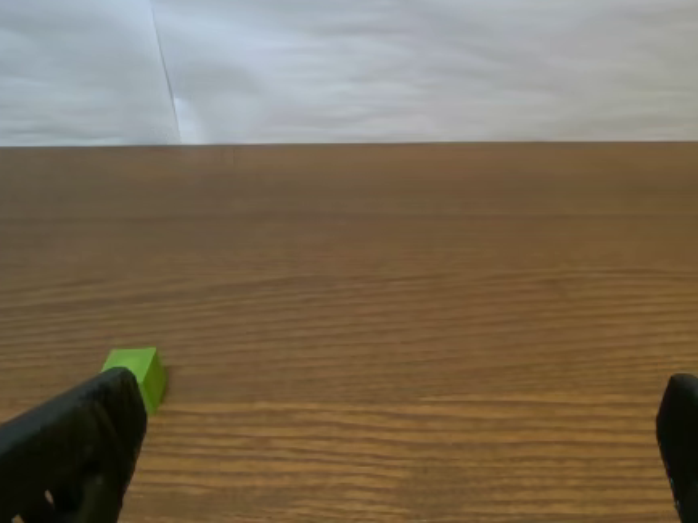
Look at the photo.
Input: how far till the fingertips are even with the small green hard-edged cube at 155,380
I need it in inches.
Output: approx. 6.0 in
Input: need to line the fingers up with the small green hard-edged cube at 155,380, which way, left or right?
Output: left
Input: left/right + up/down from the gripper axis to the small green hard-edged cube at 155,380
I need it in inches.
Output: left: 5.6 in, down: 5.6 in
